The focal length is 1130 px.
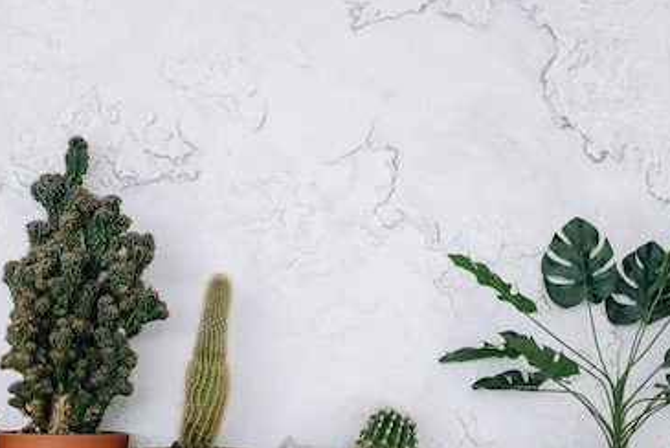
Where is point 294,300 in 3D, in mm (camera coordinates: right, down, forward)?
(-63, 118, 1748)

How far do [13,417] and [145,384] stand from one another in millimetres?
206

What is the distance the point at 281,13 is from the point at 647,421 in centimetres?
85

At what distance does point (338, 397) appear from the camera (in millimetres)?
1716

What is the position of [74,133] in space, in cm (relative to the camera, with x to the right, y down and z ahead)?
(-41, -14, 179)

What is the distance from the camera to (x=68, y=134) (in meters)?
1.79

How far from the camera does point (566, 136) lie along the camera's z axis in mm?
1788

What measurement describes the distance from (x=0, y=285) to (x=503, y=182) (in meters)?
0.80

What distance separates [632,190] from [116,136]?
82cm

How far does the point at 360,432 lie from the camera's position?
1.65m

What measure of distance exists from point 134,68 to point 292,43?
26 centimetres

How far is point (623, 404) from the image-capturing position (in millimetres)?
1599

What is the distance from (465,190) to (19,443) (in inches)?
30.1

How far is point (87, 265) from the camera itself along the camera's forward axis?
157cm

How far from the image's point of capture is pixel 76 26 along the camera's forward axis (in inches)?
71.7

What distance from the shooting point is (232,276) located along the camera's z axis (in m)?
1.75

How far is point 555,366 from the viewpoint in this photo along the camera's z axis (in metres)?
1.53

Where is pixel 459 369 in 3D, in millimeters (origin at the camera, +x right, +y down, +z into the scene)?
(190, 223, 1725)
